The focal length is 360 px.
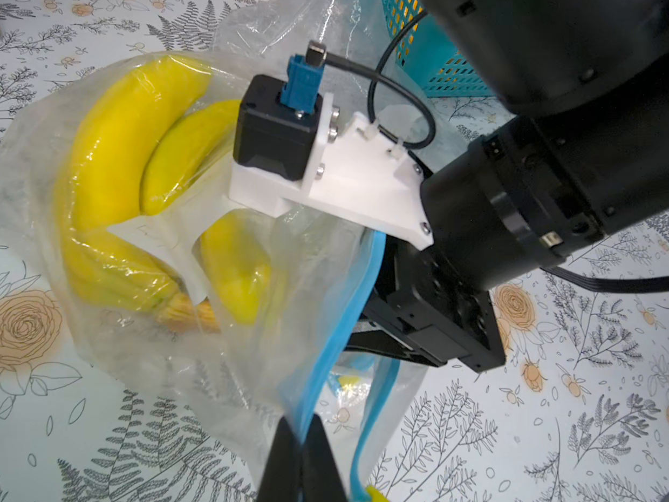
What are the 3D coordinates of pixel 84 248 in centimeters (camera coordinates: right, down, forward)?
(-12.9, -0.1, 17.4)

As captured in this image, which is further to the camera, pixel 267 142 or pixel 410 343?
pixel 410 343

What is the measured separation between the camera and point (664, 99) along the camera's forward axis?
0.115 metres

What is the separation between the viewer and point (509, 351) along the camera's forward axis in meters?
0.317

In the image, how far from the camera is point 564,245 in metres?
0.146

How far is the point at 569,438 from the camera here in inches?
11.87

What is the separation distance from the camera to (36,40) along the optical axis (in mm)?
280

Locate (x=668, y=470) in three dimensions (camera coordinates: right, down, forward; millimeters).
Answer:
(253, 156, 321)

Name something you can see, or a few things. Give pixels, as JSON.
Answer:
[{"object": "blue zip strip", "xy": [328, 353]}]

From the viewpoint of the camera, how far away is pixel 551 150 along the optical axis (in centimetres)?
13.8

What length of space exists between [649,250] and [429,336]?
1.387 feet

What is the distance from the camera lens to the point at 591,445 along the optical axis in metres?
0.305

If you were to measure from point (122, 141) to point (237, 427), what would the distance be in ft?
0.544

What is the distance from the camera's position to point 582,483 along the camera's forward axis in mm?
289

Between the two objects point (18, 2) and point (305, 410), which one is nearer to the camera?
point (305, 410)

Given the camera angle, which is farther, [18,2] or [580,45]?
[18,2]

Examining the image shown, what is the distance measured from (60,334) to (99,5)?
30.5 cm

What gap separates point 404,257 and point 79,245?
161 mm
